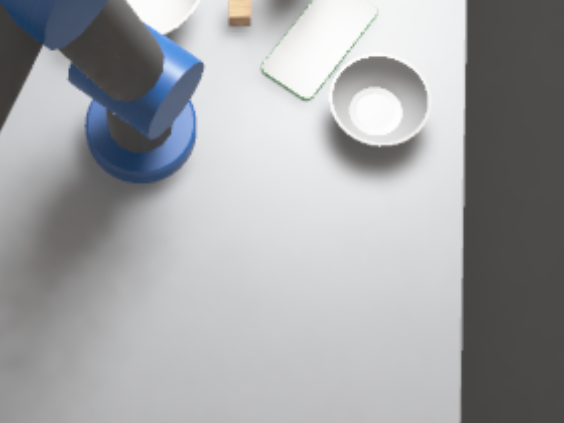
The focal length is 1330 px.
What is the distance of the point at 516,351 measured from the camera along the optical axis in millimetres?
2370

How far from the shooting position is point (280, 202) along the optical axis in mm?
1595

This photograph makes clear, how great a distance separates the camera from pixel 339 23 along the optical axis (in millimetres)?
1662

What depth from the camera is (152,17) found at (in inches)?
65.12

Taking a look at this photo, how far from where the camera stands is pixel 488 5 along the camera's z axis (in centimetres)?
256.9

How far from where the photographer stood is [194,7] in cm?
159.8

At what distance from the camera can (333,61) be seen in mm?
1646

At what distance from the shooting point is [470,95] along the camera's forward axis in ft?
8.235

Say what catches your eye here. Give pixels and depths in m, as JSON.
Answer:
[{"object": "phone", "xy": [319, 41], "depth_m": 1.653}, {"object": "bowl", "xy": [379, 99], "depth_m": 1.639}]

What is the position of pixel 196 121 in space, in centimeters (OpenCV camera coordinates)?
(-10.1, -10.7, 158.6)
